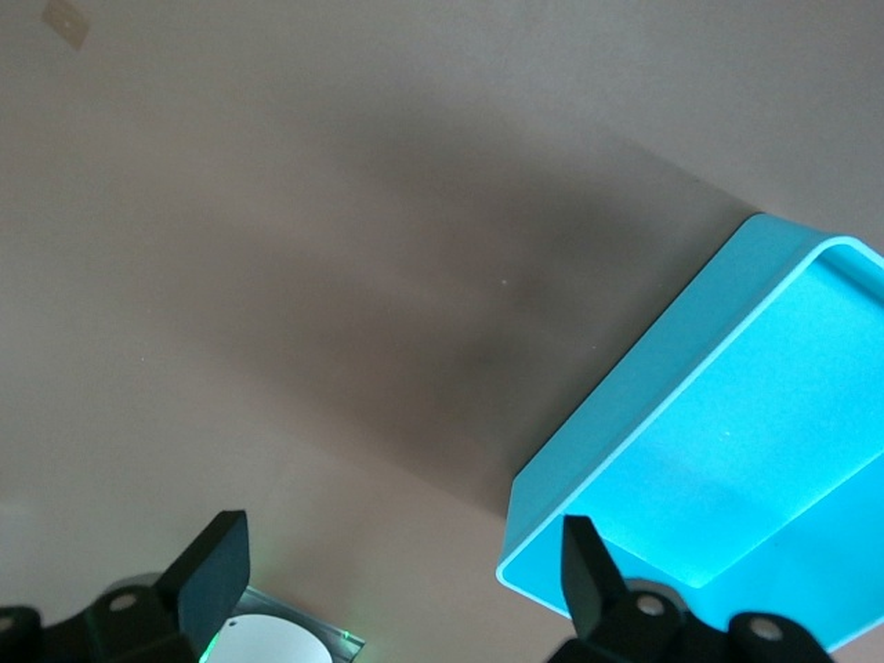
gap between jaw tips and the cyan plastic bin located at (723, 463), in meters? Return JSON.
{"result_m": 0.379}
